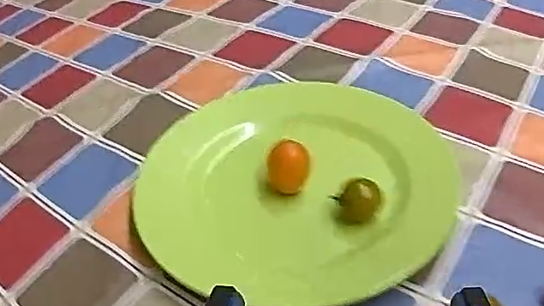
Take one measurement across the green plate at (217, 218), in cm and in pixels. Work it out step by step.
Physical size ~ 22.0 cm
Edges: (130, 198), (461, 198)
Size in pixels = 461 - 130 = 331 px
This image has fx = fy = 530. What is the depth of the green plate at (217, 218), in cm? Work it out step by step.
Distance = focal length * physical size / size in pixels = 530 * 22.0 / 331 = 35.2 cm
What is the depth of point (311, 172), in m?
0.377
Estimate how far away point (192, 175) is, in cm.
36.4
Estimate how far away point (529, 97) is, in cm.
46.7
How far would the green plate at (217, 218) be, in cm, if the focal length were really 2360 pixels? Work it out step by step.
Distance = focal length * physical size / size in pixels = 2360 * 22.0 / 331 = 156.9 cm
